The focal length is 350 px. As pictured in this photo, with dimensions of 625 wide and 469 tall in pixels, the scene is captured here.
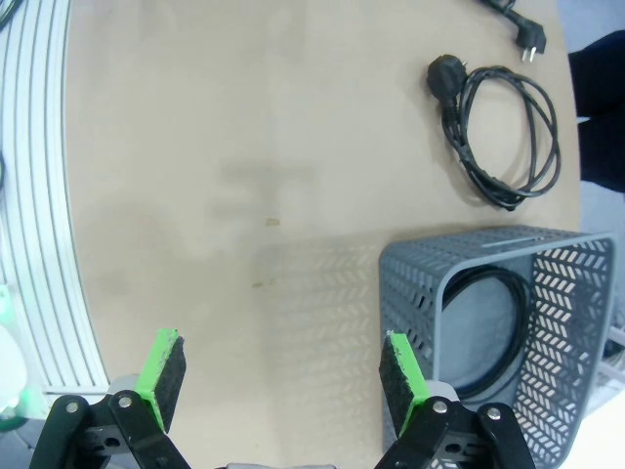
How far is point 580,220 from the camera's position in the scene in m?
0.38

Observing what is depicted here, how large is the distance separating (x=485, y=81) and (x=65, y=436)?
16.86 inches

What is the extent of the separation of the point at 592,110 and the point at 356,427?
2.717 ft

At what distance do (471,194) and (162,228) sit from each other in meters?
0.30

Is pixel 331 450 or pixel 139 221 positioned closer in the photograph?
pixel 139 221

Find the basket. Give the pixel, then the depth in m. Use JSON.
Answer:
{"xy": [410, 265], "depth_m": 0.270}

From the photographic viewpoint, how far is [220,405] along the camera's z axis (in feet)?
1.09

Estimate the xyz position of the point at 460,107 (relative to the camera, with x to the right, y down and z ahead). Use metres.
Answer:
(0.141, -0.129, 0.303)

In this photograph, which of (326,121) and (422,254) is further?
(326,121)

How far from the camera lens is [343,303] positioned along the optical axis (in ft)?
1.10

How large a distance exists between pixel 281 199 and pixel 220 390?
0.20m

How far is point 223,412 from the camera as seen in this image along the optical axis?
0.33 meters

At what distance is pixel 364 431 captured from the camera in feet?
1.21

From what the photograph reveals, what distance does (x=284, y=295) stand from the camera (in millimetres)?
325

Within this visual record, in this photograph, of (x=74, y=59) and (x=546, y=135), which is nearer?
(x=74, y=59)

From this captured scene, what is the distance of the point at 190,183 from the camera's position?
0.961 feet

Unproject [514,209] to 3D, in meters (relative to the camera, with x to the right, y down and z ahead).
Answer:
(0.215, -0.035, 0.337)

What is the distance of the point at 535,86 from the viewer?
32.0 centimetres
